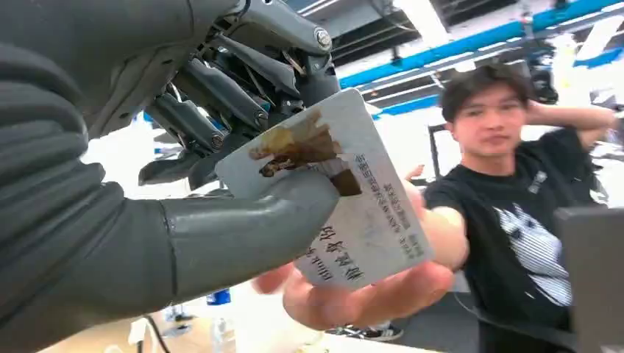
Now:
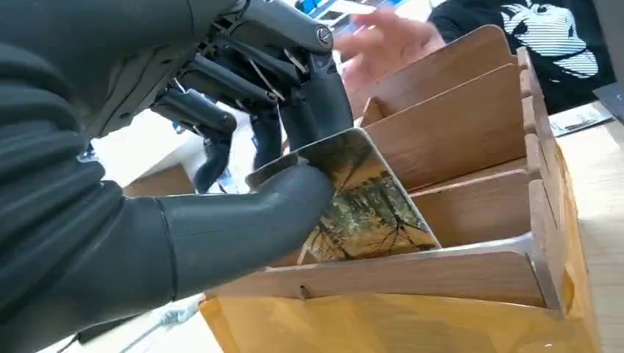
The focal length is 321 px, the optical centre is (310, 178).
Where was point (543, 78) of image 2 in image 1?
[518, 287]
